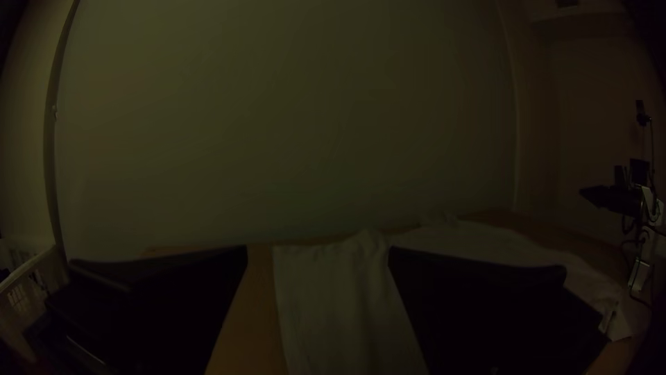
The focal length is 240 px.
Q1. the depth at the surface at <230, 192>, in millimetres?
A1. I'd estimate 531 mm.

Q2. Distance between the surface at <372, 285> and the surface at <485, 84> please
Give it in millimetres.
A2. ~941 mm

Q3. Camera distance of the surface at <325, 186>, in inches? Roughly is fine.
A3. Estimated at 24 in.

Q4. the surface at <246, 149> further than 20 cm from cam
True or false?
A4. True.

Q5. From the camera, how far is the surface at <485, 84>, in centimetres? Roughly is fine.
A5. It's 75 cm away.

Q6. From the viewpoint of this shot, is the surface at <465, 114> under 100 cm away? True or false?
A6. True.

